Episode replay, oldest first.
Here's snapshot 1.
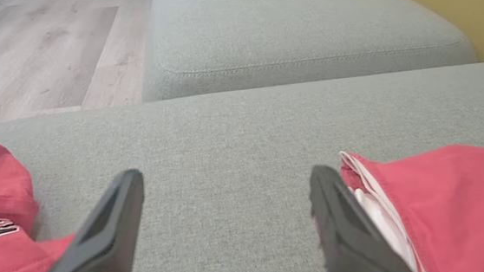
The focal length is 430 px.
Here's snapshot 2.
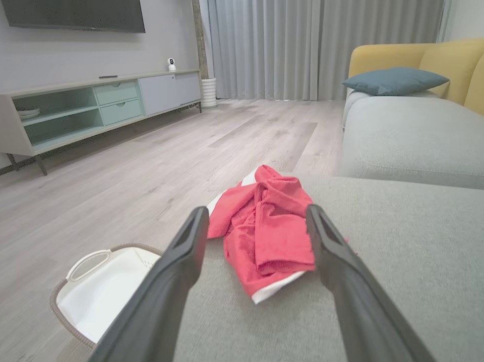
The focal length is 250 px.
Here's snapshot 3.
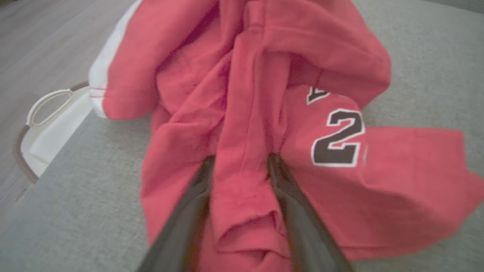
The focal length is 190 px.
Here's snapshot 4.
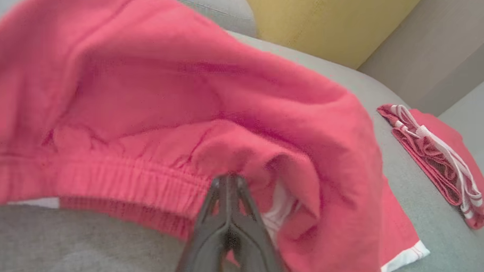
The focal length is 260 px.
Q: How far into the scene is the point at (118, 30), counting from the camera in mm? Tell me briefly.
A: The camera is 89 mm from the point at (118, 30).
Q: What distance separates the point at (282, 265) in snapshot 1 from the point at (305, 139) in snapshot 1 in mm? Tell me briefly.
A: Close to 145 mm.
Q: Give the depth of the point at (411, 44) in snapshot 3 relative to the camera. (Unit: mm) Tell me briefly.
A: About 127 mm.
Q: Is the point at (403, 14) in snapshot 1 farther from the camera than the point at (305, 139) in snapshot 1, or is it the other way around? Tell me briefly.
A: The point at (403, 14) in snapshot 1.
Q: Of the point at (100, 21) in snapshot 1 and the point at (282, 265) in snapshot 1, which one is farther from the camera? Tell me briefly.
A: The point at (100, 21) in snapshot 1, I'd say.
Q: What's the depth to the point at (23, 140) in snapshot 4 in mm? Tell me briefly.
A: Roughly 95 mm from the viewpoint.
